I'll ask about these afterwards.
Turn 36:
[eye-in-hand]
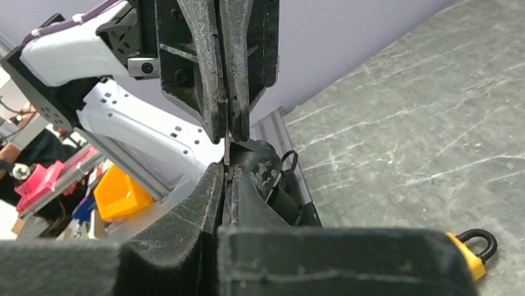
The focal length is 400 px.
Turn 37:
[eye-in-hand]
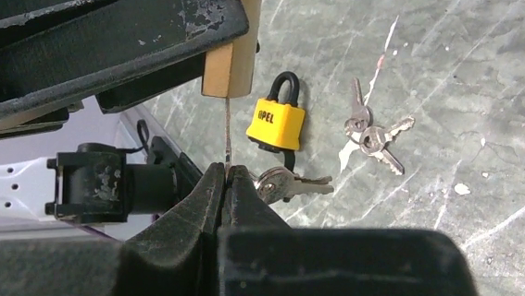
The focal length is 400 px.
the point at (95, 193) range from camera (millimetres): 423
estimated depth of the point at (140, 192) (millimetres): 467
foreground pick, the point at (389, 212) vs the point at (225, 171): point at (225, 171)
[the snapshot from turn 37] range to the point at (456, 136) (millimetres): 230
